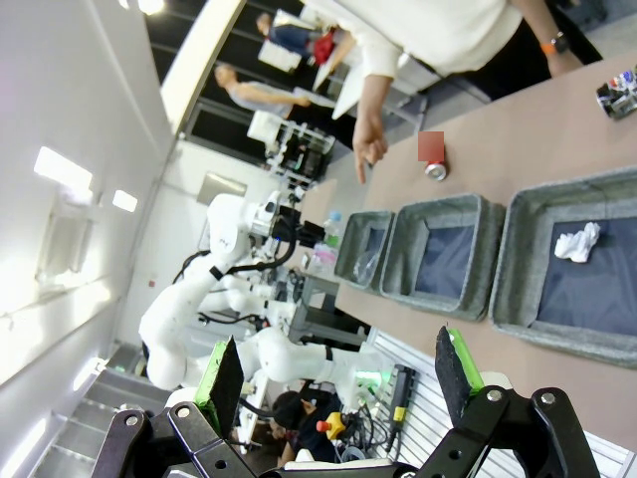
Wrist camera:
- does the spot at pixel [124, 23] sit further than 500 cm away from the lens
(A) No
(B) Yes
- (A)
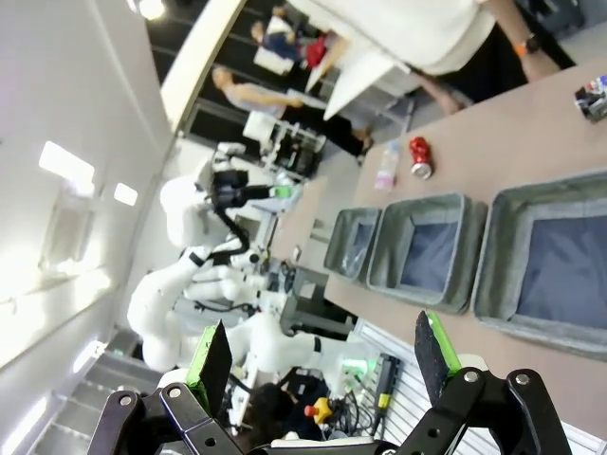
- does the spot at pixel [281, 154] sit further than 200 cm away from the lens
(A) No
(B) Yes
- (B)
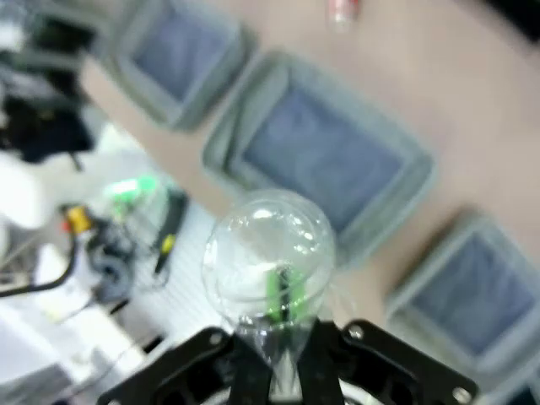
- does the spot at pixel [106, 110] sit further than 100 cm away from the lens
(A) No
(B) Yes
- (A)
